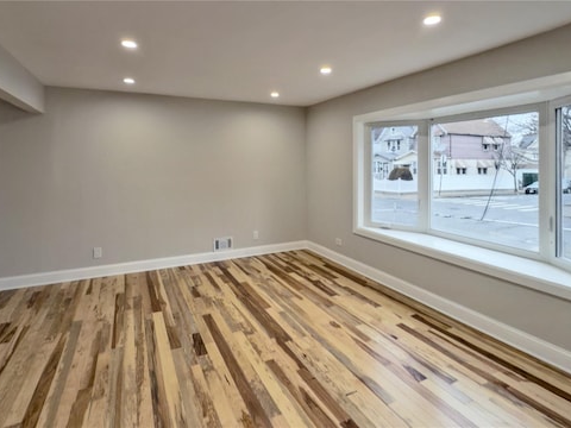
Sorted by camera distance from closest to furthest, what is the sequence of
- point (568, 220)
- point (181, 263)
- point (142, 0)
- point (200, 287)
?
point (142, 0) → point (568, 220) → point (200, 287) → point (181, 263)

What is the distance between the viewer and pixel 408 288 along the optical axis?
146 inches

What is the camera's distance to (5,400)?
2244 millimetres

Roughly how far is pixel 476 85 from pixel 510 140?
72 cm

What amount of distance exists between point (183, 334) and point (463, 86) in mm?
3381

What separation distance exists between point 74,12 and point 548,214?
3967 mm

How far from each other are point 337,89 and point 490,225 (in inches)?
98.2

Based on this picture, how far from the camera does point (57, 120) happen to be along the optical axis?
4.43 metres

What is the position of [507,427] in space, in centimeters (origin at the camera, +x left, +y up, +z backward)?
(-124, -119, -180)

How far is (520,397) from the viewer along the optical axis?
6.62 feet

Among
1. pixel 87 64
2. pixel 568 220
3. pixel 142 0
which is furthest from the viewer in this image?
pixel 87 64

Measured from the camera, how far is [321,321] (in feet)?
10.4

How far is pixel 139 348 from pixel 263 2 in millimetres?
2707

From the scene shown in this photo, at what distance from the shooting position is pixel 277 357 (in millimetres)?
2603

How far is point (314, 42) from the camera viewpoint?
276 centimetres

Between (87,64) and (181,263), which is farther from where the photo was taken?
(181,263)

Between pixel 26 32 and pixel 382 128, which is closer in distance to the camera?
pixel 26 32

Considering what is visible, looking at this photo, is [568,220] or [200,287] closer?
[568,220]

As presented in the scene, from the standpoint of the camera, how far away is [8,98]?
3385 millimetres

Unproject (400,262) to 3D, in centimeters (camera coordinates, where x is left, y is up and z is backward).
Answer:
(-135, -56, -385)

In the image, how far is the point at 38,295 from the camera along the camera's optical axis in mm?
4081

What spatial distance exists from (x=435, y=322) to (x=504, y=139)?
6.36ft

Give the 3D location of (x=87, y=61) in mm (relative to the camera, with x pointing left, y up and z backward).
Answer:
(1880, 1461, -3364)
